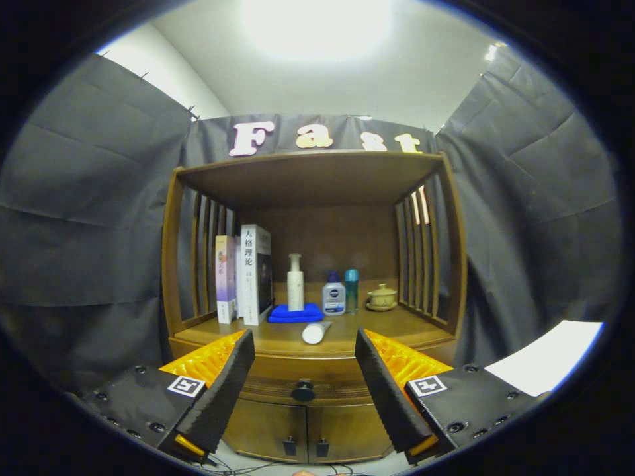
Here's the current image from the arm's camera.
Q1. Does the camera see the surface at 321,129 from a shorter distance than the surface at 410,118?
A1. yes

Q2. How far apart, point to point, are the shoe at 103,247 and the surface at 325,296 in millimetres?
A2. no shoe in view

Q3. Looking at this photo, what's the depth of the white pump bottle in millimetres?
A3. 558 millimeters

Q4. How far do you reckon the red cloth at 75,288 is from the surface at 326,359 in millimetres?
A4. no red cloth in this image

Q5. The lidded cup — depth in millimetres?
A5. 545 millimeters

